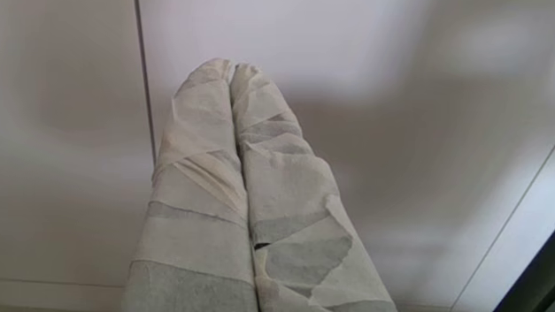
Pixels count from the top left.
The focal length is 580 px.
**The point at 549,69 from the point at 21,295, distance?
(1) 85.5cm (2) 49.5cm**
1

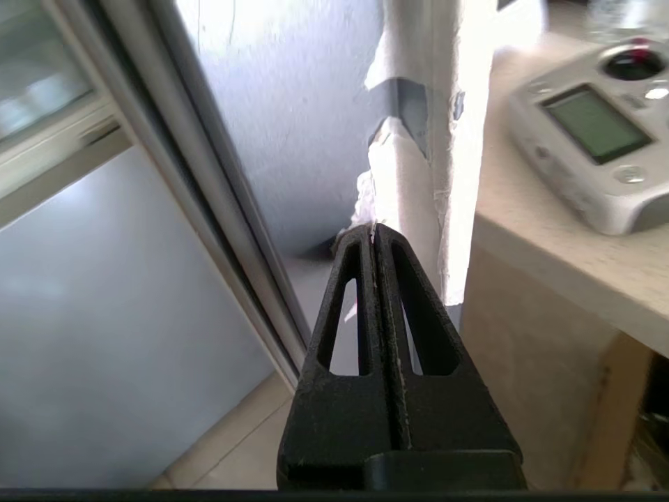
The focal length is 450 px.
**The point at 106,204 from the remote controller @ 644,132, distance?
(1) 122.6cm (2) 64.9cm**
2

